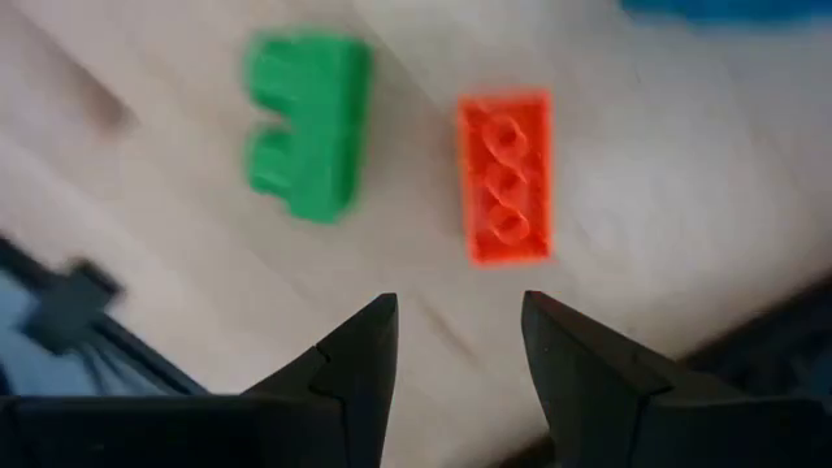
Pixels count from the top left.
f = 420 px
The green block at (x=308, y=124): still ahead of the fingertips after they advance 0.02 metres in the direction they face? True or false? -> true
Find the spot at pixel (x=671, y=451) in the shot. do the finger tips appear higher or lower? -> In the shot, the finger tips appear higher than the spot at pixel (x=671, y=451).
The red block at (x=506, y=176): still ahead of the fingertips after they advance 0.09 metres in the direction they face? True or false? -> false
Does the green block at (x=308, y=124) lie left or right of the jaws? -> The green block at (x=308, y=124)? left.
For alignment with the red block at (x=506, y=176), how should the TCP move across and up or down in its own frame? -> You'd move 2.2 centimetres right and 2.2 centimetres up.
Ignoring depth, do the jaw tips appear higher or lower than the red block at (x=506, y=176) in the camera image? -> The jaw tips are lower in the camera image.
